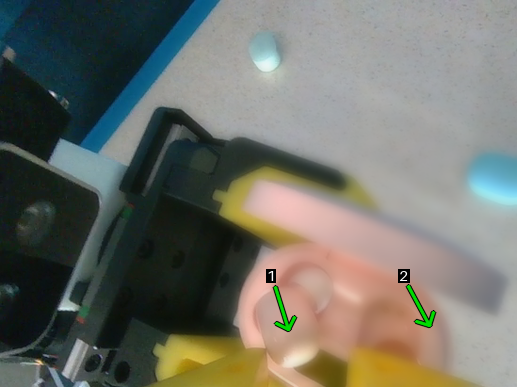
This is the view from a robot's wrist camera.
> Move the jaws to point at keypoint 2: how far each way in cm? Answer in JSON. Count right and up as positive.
{"right_cm": 3.0, "up_cm": 0.9}
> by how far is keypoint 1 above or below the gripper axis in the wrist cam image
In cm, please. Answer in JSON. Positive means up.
{"up_cm": 1.1}
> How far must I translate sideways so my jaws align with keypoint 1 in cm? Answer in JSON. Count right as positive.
{"right_cm": -0.5}
